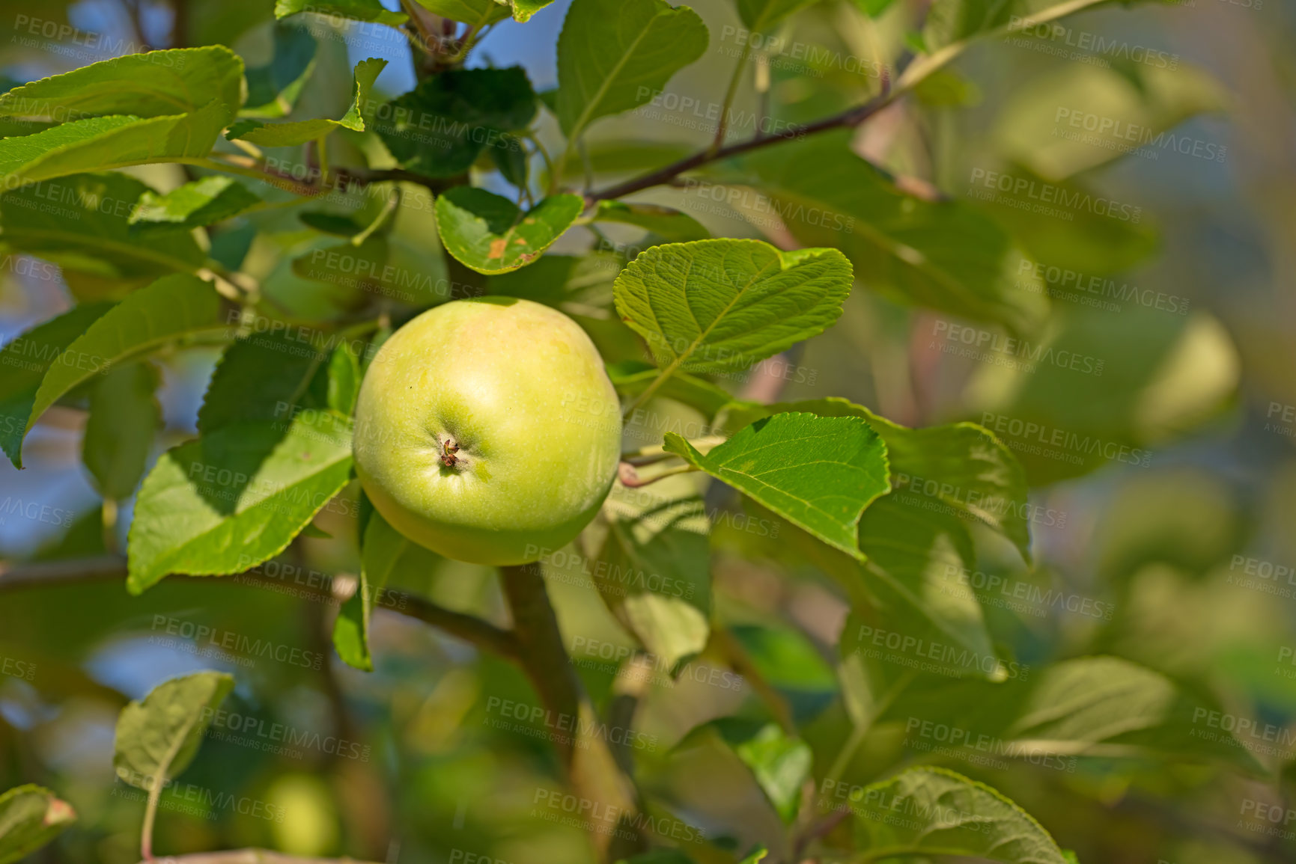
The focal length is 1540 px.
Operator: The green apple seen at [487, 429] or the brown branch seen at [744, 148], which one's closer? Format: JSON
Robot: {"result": "green apple"}
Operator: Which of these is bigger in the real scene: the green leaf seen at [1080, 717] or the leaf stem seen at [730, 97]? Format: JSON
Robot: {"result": "green leaf"}
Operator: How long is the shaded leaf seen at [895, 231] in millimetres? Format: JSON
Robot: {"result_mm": 101}
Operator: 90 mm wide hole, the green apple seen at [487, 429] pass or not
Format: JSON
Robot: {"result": true}
